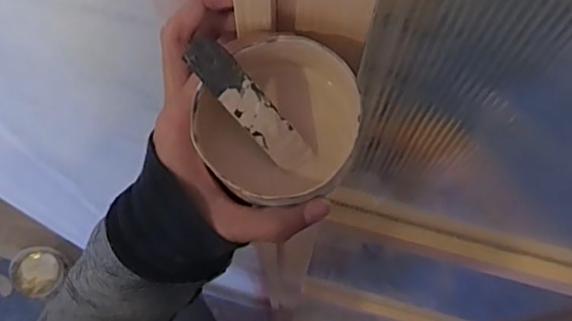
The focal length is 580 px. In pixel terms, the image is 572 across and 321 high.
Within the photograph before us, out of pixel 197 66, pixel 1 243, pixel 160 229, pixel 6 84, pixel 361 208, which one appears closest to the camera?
pixel 197 66

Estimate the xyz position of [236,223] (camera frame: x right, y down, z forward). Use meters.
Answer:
(-0.026, 0.034, 0.307)

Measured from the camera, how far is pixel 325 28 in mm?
319

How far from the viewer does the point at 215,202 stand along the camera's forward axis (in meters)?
0.312

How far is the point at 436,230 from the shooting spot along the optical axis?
2.231ft

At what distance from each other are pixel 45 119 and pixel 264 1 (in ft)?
1.516

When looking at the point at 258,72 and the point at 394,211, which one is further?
the point at 394,211

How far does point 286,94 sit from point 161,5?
0.332 feet

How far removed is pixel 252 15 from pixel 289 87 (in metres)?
0.047

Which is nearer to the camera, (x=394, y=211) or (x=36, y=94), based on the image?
(x=36, y=94)

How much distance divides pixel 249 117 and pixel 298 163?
0.122 feet

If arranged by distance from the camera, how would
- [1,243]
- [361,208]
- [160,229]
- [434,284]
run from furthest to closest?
[1,243] > [434,284] > [361,208] > [160,229]

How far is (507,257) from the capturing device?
2.229ft

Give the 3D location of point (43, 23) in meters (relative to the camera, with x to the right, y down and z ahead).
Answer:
(-0.180, -0.102, 0.428)

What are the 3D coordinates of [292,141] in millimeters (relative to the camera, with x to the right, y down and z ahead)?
(3, -10, 311)

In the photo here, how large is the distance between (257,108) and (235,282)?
1443 mm

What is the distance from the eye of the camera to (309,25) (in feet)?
1.049

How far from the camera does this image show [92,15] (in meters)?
0.394

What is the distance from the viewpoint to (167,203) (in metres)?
0.322

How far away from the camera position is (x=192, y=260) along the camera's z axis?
1.060 ft

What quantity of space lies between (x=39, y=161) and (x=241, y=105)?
648 mm

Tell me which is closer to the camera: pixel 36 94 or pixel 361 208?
pixel 36 94

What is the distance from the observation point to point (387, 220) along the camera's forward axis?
26.73 inches
